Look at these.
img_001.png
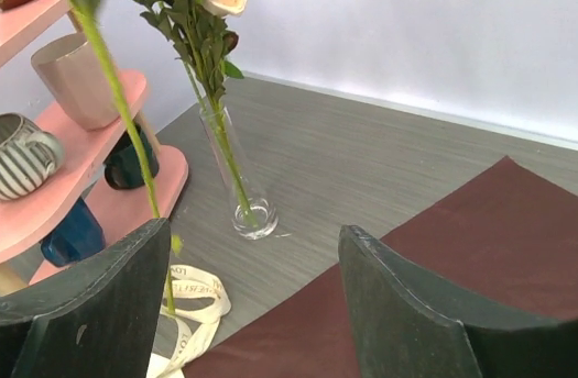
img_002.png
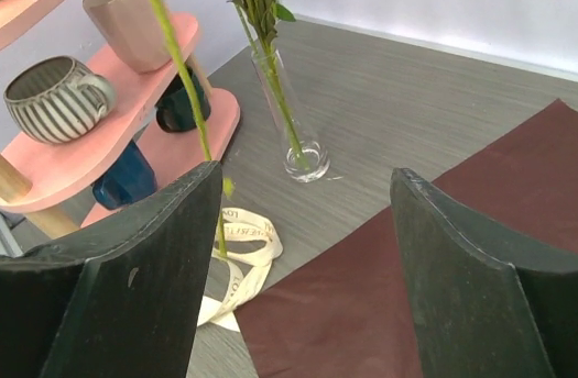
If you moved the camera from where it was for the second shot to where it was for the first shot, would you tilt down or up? up
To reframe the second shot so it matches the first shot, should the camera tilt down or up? up
